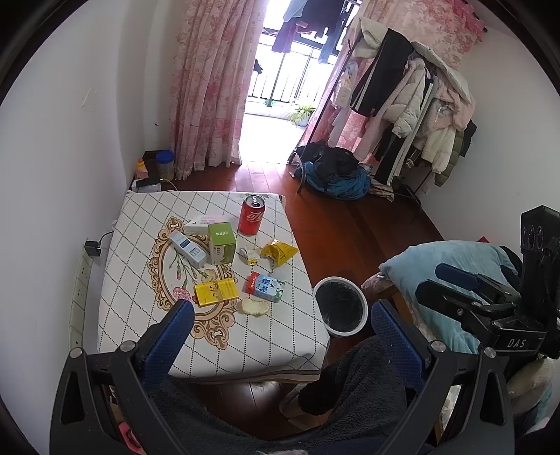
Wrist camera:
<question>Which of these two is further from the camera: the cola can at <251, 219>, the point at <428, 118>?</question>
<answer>The point at <428, 118>.</answer>
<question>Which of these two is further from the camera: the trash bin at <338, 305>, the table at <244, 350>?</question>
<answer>The trash bin.</answer>
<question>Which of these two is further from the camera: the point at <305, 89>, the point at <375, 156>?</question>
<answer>The point at <305, 89>.</answer>
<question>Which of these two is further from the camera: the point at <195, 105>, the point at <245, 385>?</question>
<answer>The point at <195, 105>.</answer>
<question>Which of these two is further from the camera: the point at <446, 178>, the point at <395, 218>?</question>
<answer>The point at <395, 218>.</answer>
